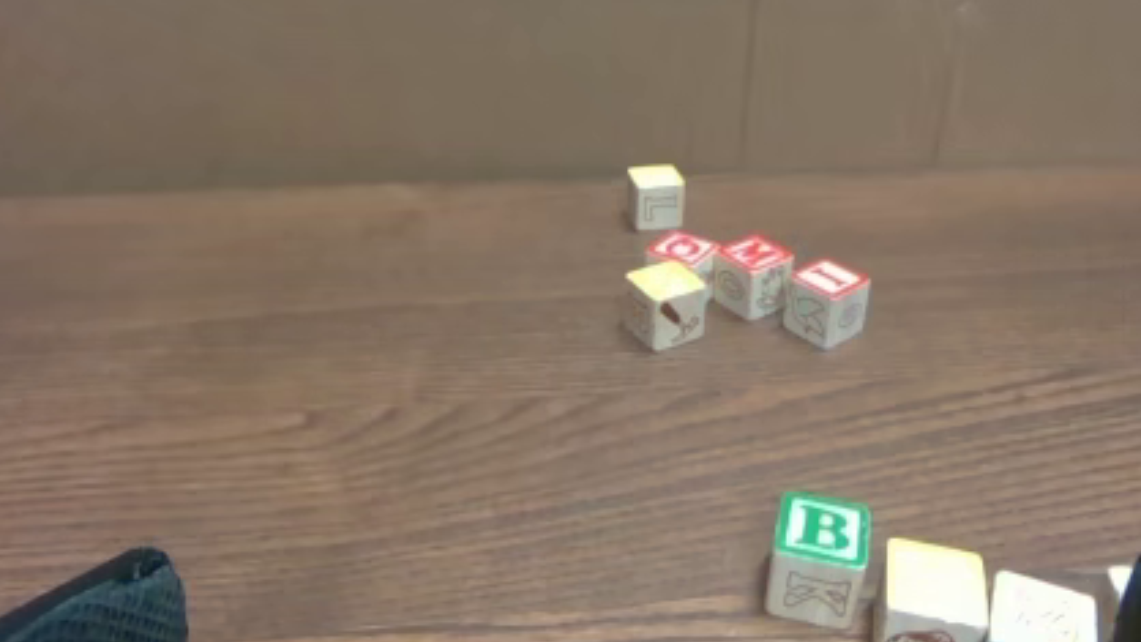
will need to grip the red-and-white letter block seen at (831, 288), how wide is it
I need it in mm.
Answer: 40 mm
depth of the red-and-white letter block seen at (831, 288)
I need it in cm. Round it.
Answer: 43 cm
